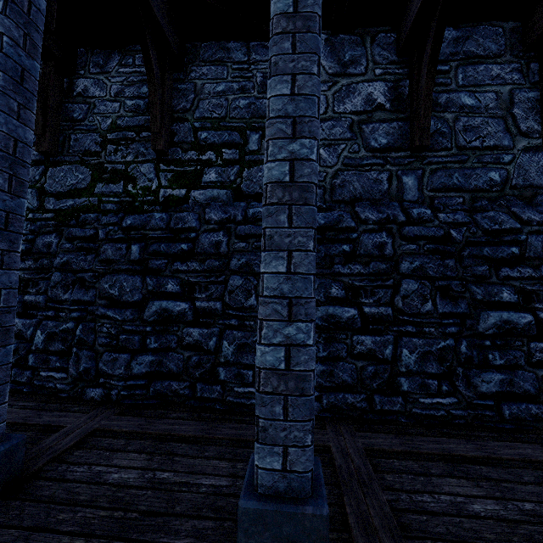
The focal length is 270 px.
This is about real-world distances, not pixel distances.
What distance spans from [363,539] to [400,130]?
490cm

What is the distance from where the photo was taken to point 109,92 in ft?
15.9

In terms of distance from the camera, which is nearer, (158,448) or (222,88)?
(158,448)

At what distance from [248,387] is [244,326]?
0.81 meters

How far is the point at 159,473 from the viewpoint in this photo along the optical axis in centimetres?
242

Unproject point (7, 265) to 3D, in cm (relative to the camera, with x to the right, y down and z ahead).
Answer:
(-213, -4, 219)

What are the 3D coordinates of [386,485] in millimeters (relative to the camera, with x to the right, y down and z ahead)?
(996, 1856, 2352)

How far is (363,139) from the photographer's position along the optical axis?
14.1 feet

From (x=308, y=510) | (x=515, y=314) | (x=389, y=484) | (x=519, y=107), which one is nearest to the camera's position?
(x=308, y=510)

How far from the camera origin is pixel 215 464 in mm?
2568

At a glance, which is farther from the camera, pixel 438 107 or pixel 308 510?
pixel 438 107

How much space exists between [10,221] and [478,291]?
5119 mm

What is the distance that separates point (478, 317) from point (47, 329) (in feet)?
20.4

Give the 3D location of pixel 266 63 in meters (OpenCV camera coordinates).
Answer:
(-0.08, -3.56, 4.64)

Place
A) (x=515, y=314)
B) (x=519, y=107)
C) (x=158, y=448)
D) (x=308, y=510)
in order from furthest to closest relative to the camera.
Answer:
(x=519, y=107)
(x=515, y=314)
(x=158, y=448)
(x=308, y=510)

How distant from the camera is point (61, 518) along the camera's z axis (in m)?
1.93

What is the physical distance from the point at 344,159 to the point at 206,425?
4.22 m

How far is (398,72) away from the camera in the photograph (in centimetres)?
433

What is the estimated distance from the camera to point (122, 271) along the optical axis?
411 centimetres

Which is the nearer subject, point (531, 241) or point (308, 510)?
point (308, 510)

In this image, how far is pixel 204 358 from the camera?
3809 mm

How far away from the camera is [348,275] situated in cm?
380

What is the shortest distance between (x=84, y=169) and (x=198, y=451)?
4.86m
